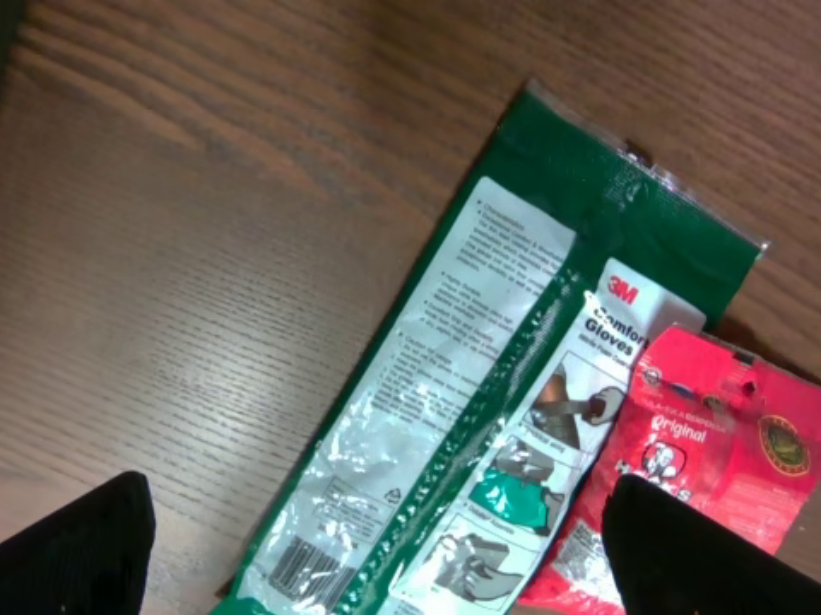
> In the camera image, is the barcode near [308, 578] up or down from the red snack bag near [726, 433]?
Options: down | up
down
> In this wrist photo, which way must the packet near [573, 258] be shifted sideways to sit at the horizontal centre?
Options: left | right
left
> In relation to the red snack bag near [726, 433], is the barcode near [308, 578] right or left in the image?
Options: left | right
left
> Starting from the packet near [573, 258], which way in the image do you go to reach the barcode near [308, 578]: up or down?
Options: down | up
down
